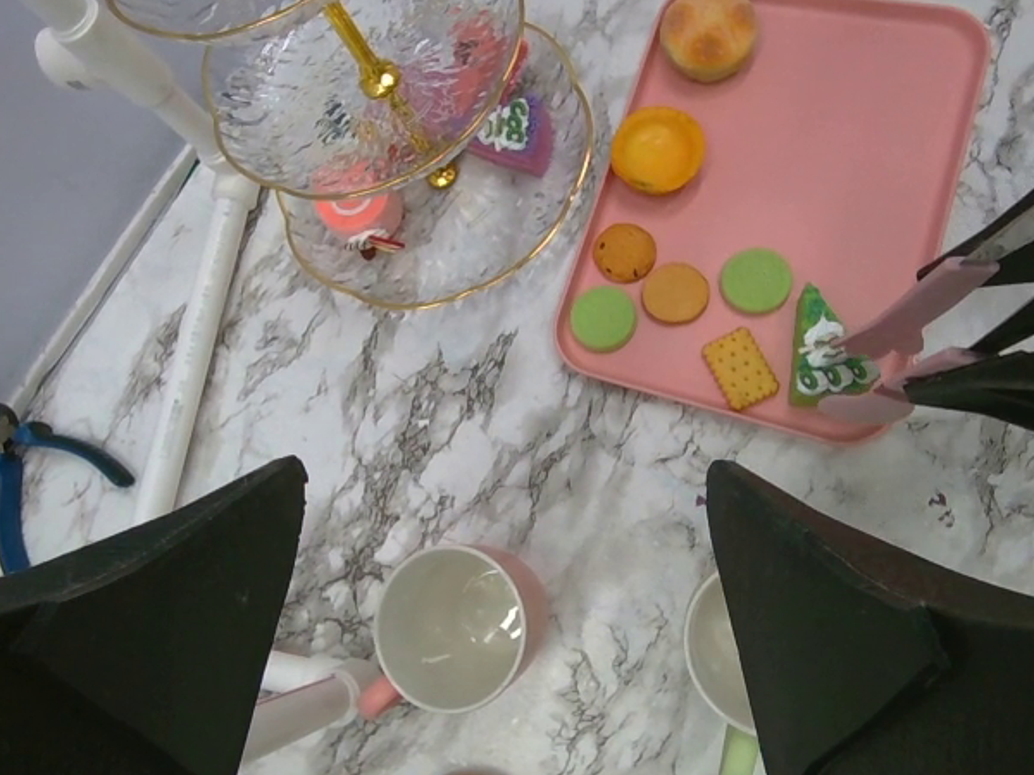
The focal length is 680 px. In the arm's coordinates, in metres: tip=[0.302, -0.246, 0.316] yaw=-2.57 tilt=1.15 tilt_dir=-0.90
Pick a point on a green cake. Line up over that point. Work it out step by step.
Green cake: pixel (817, 352)
Where the gripper would land: (627, 542)
Gap right in the picture ≈ 0.118 m
Gap up in the picture ≈ 0.105 m
Picture right, in the arm's axes = (cos(yaw), sin(yaw)) = (cos(-2.57), sin(-2.57)) = (-0.841, -0.541)
Picture up, in the arm's axes = (-sin(yaw), cos(yaw)) = (0.541, -0.841)
Move = gap right × picture right + gap up × picture up = 0.118 × (-0.841, -0.541) + 0.105 × (0.541, -0.841) = (-0.042, -0.152) m
New position = tip + move = (0.302, -0.246) + (-0.042, -0.152) = (0.260, -0.398) m
Length of the move = √((-0.042)² + (-0.152)²) = 0.158 m
Lined up to begin with (within 0.02 m)? 0.158 ≥ 0.02, so no
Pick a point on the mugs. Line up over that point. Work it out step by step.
Mugs: pixel (455, 627)
Where the gripper would land: (627, 542)
Gap right in the picture ≈ -0.105 m
Gap up in the picture ≈ -0.052 m
Picture right, in the arm's axes = (cos(yaw), sin(yaw)) = (cos(-2.57), sin(-2.57)) = (-0.841, -0.541)
Picture up, in the arm's axes = (-sin(yaw), cos(yaw)) = (0.541, -0.841)
Move = gap right × picture right + gap up × picture up = -0.105 × (-0.841, -0.541) + (-0.052) × (0.541, -0.841) = (0.060, 0.101) m
New position = tip + move = (0.302, -0.246) + (0.060, 0.101) = (0.362, -0.145) m
Length of the move = √(0.060² + 0.101²) = 0.117 m
Lined up to begin with (within 0.02 m)? 0.117 ≥ 0.02, so no
